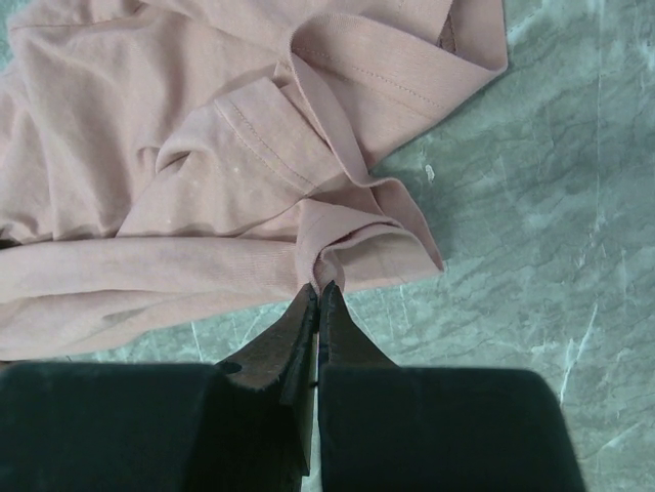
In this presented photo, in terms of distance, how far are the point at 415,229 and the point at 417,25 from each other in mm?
86

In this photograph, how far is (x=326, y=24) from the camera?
5.98 inches

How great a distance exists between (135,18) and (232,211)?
0.111 metres

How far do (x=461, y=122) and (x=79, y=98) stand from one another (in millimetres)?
199

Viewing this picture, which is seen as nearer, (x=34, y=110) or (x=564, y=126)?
(x=564, y=126)

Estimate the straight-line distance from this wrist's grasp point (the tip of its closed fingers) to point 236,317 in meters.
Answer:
0.130

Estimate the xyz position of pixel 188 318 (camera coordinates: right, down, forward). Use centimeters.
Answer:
(-9.8, 5.0, 26.8)

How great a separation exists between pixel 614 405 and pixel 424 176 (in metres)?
0.152

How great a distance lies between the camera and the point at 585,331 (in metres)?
0.194

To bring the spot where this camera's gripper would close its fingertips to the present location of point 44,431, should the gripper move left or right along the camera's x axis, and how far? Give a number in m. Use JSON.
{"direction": "left", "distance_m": 0.017}

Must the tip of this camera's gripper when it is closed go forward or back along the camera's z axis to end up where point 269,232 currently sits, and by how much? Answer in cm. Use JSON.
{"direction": "forward", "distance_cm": 6.9}

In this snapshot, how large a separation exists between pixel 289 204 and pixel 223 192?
1.31 inches

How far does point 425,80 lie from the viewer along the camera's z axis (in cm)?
15.8

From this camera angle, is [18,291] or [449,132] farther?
[18,291]

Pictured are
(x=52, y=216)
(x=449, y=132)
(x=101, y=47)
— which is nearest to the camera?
(x=449, y=132)

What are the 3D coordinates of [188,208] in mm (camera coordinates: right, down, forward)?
(-80, -19, 218)

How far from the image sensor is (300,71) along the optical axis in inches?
6.23

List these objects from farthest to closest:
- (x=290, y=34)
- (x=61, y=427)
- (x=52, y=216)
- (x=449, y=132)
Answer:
(x=52, y=216) > (x=449, y=132) > (x=290, y=34) > (x=61, y=427)

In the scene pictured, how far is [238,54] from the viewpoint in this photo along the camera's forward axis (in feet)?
0.646

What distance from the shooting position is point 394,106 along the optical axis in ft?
0.556

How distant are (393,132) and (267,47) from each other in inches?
2.73

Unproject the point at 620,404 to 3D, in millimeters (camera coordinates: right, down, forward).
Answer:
(145, 81, 202)

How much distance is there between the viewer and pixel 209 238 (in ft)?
0.737

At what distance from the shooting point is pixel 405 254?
193 millimetres

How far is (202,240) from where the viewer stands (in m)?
0.225

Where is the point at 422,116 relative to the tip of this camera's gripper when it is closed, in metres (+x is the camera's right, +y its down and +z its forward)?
(0.041, -0.072, 0.018)

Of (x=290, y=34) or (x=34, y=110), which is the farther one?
(x=34, y=110)
